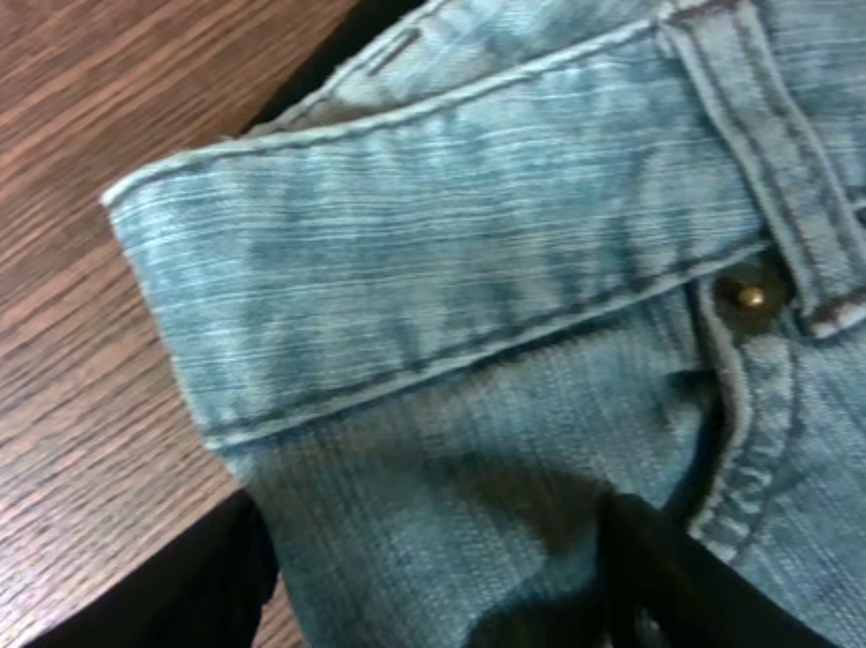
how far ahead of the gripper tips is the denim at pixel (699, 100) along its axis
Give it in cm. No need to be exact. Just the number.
3
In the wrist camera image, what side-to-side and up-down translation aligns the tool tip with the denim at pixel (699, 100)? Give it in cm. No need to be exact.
4 to the right, then 5 up
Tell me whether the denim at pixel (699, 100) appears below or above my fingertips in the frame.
above
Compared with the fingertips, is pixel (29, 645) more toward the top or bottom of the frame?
bottom
